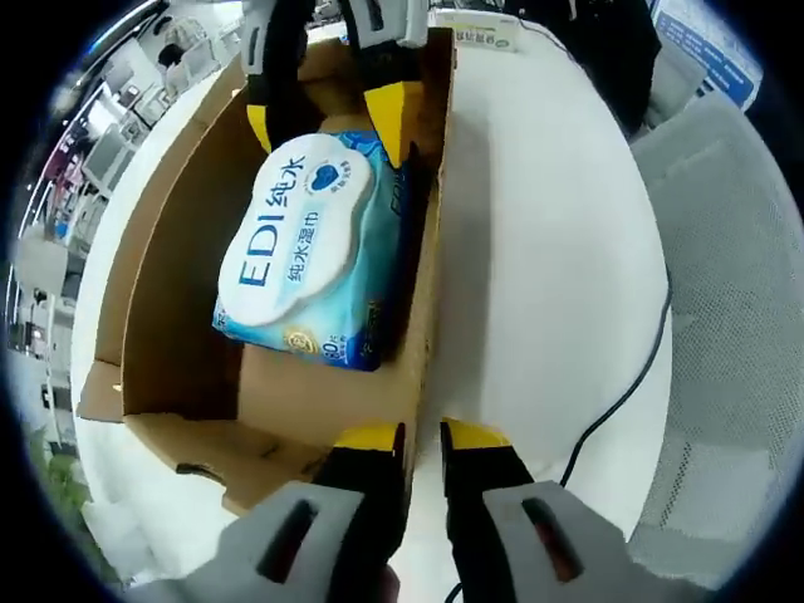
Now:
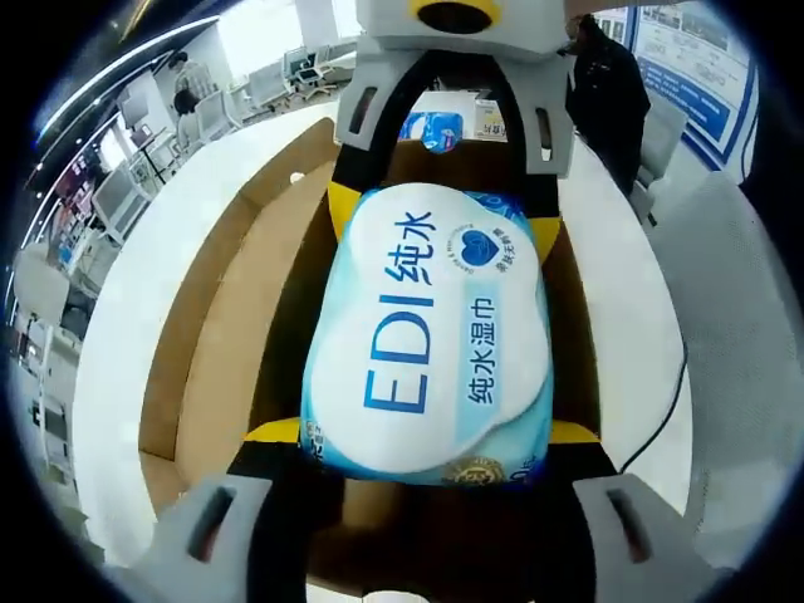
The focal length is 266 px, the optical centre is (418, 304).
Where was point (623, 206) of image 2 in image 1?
[604, 115]
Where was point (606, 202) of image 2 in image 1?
[580, 107]
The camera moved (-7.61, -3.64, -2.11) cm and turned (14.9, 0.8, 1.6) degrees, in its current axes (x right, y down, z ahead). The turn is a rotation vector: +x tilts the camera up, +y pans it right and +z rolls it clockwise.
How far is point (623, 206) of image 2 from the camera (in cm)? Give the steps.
Same point in image 1: (604, 115)
Lens distortion: too large to triangulate
Depth ≈ 27.2 cm
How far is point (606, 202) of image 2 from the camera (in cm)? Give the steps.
Same point in image 1: (580, 107)
Lens distortion: too large to triangulate
Depth ≈ 27.5 cm
